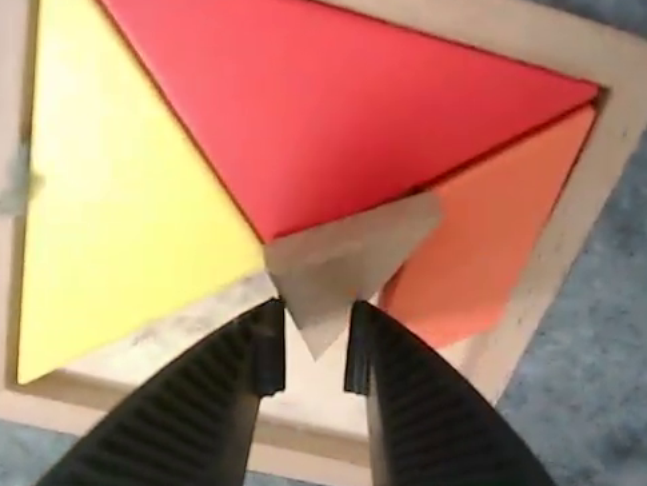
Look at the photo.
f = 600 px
lens-to-seated red triangle at (296, 90) distance	10.7 cm
the surface at (306, 167) z-depth	11.3 cm
distance from the small tan triangle at (351, 253) to the seated red triangle at (296, 90)	3.2 cm
closer one (the surface at (248, 281), the small tan triangle at (351, 253))	The small tan triangle at (351, 253)
the surface at (206, 22) z distance from camera	10.2 cm
the surface at (266, 119) observed depth	10.9 cm
the surface at (55, 35) depth estimate	10.5 cm
